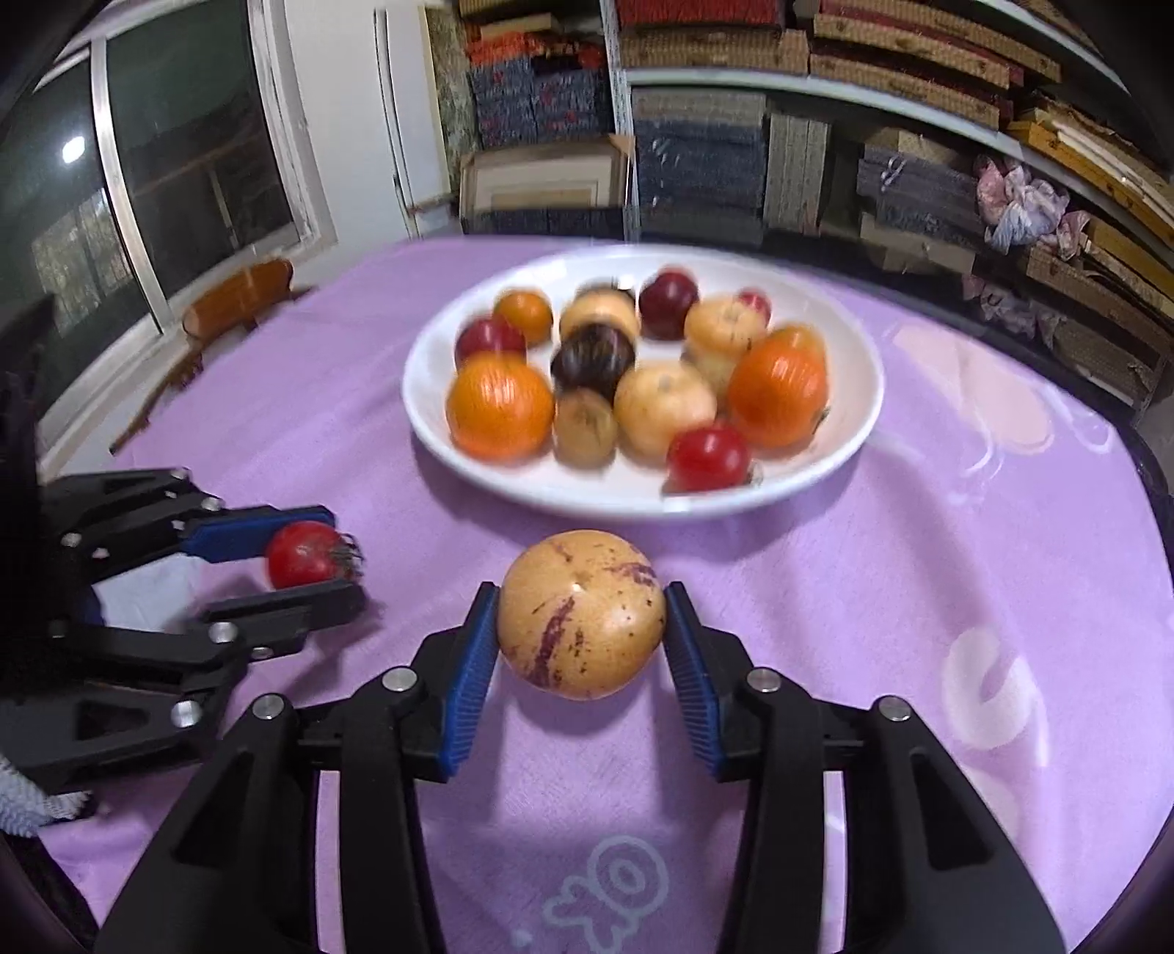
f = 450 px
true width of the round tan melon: 41 millimetres.
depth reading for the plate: 165 millimetres.
